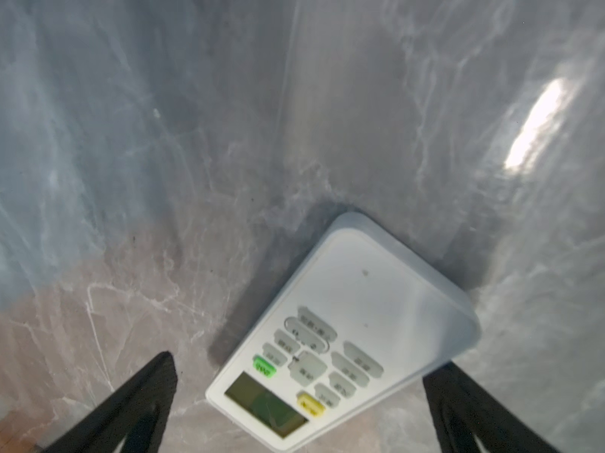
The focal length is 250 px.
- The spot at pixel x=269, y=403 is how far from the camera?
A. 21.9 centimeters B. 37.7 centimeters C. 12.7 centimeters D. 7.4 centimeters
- C
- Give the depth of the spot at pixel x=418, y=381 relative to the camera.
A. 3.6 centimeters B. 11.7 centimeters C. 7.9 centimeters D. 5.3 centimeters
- B
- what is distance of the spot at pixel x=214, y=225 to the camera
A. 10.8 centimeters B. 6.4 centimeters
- A
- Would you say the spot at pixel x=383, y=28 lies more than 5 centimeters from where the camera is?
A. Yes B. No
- A
